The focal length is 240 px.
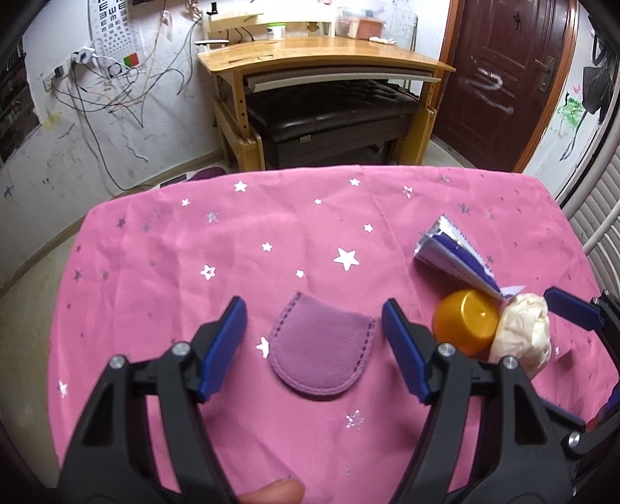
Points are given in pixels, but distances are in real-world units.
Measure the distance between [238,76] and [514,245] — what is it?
773 millimetres

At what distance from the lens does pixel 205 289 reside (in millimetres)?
127

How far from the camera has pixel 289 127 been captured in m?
0.785

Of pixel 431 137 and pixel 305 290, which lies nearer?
pixel 305 290

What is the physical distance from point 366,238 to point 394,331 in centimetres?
7.0

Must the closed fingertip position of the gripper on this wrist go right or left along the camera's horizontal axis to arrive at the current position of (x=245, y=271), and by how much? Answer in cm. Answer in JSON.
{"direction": "left", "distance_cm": 4.0}

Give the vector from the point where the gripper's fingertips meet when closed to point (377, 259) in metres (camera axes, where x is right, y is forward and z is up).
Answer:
(0.039, 0.013, 0.026)

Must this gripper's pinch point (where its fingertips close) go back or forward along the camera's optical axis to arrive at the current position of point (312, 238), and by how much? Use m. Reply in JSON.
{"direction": "forward", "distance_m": 0.021}

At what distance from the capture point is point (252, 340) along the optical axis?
0.371 feet

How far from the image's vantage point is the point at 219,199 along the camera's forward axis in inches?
6.56

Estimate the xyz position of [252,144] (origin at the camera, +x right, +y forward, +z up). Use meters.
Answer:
(-0.209, 0.745, 0.339)

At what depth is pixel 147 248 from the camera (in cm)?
14.1

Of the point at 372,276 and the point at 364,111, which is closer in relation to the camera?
the point at 372,276

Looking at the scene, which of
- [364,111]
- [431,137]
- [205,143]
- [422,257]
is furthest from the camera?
[431,137]

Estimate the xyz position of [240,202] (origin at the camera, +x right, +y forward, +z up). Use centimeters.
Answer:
(-5.3, 16.6, 3.0)

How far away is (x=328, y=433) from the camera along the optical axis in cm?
8.7

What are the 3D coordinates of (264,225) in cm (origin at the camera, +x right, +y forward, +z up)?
(-3.2, 15.6, 1.3)

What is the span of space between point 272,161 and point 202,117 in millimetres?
652

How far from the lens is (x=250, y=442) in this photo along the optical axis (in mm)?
81

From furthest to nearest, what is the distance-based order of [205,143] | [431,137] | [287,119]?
1. [431,137]
2. [205,143]
3. [287,119]

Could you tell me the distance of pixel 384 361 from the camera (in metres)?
0.108

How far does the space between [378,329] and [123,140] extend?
4.866 ft

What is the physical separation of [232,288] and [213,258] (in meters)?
0.025

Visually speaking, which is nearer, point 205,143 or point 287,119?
point 287,119

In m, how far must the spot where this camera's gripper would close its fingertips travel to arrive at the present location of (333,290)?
0.015

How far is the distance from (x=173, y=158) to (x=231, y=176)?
1364 mm

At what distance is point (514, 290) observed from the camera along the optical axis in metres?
0.098
